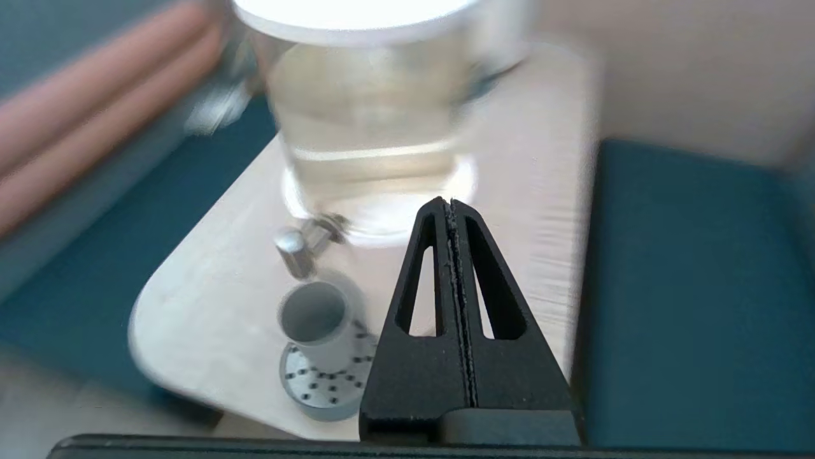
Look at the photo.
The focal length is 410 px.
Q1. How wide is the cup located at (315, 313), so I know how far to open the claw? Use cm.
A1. around 7.0 cm

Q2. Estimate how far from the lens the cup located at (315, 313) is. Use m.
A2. around 0.460 m

